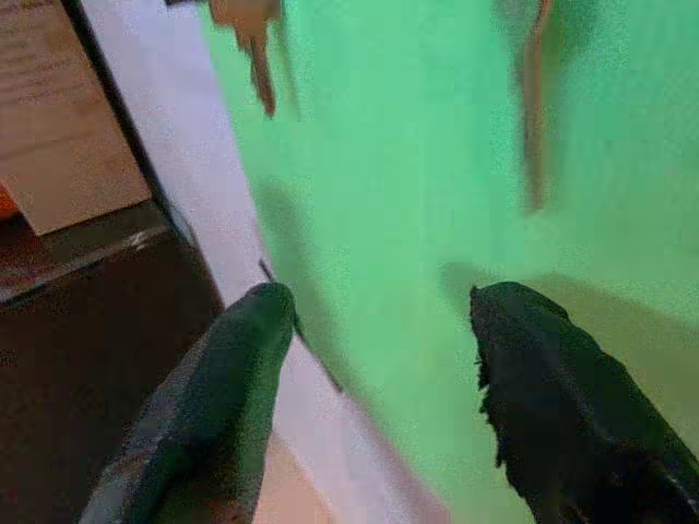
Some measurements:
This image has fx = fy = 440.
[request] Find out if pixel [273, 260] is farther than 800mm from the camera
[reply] No.
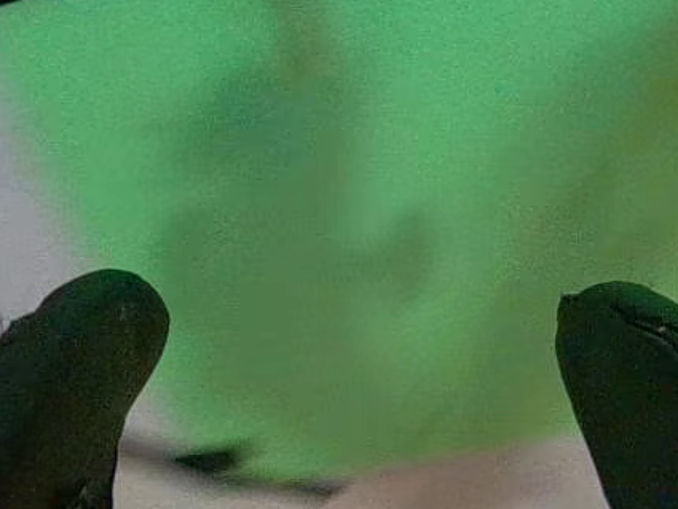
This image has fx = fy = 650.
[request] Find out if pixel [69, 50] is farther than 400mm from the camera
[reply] No.
